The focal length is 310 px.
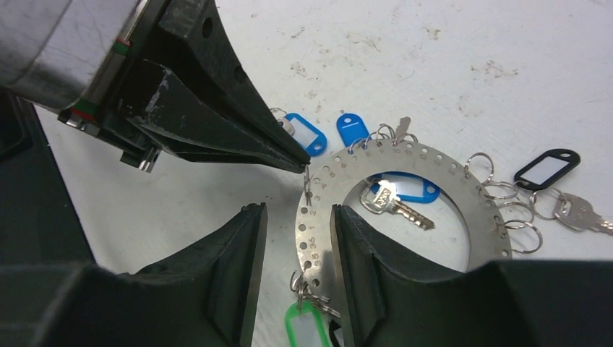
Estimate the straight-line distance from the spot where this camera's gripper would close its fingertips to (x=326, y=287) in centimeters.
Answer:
6.6

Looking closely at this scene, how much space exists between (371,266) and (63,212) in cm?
27.1

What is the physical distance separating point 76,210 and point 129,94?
197mm

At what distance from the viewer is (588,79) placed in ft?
0.836

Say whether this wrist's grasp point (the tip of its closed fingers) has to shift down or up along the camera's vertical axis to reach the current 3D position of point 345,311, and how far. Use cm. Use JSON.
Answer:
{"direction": "down", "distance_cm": 3.3}

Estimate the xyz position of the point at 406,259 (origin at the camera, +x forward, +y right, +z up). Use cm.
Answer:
(8.2, 2.7, -2.3)

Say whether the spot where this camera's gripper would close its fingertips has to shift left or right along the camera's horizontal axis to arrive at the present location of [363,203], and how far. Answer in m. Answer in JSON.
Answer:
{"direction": "right", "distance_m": 0.045}

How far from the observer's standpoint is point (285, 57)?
0.305 m

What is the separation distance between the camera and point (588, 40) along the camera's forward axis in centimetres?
27.4

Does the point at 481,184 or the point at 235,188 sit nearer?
the point at 481,184

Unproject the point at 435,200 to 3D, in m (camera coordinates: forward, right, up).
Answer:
(0.220, 0.092, -0.019)

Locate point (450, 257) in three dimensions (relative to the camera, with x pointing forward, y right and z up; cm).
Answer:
(20.1, 9.4, -5.5)

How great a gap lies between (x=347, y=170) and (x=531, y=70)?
0.193m

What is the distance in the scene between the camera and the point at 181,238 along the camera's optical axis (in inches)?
8.96

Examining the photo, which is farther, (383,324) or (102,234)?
(102,234)

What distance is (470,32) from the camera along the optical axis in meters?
0.295

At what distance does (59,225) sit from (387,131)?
269 millimetres

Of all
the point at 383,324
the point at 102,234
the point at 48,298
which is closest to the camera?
the point at 48,298

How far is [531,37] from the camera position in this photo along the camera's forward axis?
0.927ft

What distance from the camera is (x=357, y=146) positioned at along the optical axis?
22.2 cm

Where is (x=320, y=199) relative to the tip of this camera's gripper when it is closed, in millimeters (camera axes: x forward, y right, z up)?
(58, 14, 1)

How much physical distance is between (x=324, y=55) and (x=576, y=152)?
0.714ft

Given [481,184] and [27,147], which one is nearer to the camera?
[481,184]

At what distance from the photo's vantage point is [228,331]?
0.270 feet

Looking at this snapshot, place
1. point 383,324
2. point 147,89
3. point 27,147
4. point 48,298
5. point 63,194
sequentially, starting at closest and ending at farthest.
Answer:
point 48,298, point 383,324, point 147,89, point 63,194, point 27,147

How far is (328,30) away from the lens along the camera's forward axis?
1.042ft
